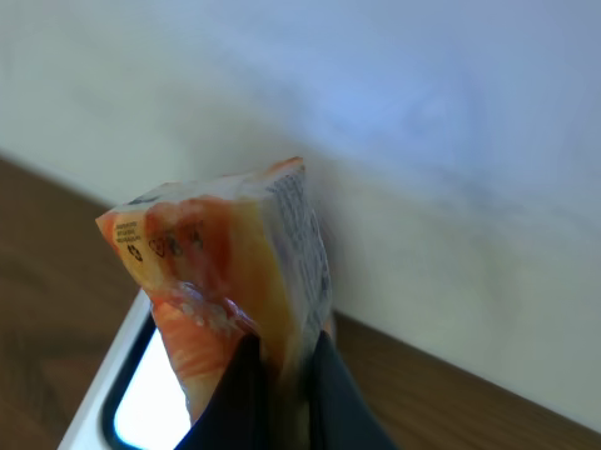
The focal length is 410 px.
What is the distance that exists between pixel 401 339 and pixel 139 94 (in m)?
0.223

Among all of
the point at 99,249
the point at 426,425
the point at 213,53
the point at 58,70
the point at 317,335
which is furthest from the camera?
the point at 426,425

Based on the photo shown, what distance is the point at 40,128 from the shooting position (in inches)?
8.85

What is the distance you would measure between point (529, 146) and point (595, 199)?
3.9cm

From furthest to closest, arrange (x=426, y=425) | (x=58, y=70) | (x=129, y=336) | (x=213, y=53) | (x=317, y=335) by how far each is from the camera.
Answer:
(x=426, y=425), (x=58, y=70), (x=213, y=53), (x=129, y=336), (x=317, y=335)

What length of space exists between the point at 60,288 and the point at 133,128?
99mm

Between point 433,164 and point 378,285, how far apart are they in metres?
0.088

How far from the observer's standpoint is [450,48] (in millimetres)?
154

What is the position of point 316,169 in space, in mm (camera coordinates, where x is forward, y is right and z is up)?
(200, 7, 27)

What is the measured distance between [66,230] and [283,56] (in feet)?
0.553

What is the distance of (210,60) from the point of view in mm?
177

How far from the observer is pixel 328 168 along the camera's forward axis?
199 millimetres

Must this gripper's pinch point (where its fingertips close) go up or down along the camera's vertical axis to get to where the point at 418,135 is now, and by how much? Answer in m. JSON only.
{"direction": "up", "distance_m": 0.074}

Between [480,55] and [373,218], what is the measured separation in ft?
0.287

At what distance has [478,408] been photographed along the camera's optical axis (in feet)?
0.948

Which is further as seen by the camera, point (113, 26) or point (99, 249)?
point (99, 249)

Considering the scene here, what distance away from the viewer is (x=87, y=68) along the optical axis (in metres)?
0.191

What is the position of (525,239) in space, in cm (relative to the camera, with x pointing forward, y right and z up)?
(19.8, 10.7, -0.7)

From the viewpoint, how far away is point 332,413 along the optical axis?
62mm

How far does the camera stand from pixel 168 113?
0.651 ft

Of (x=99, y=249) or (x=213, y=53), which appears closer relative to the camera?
(x=213, y=53)

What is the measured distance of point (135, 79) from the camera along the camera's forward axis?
19.0cm

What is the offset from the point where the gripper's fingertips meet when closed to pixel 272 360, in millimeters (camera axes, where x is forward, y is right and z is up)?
(-13, -1, 7)

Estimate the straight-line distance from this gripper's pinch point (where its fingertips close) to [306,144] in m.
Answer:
0.123

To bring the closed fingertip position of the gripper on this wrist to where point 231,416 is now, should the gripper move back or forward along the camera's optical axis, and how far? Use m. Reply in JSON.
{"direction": "back", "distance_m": 0.035}

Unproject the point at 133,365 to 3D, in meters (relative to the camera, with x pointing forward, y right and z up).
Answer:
(0.149, -0.063, -0.053)
